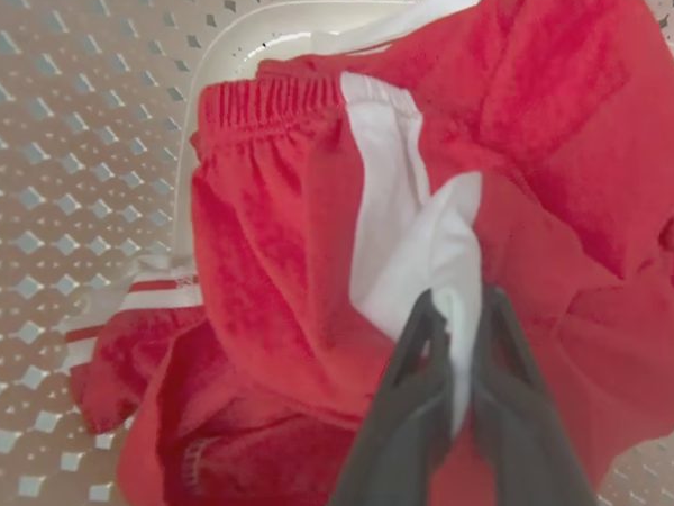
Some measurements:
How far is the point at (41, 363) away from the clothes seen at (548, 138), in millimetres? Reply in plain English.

Just about 163 mm.

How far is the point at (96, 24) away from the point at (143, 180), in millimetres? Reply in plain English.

Just about 54 mm.

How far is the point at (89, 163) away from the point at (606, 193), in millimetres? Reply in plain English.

Just about 164 mm.

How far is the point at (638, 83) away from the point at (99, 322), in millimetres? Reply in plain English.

Just about 189 mm.

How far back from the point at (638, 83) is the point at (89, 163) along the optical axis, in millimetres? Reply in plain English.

That's about 52 mm.

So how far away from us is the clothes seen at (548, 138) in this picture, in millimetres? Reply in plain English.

About 154 mm.

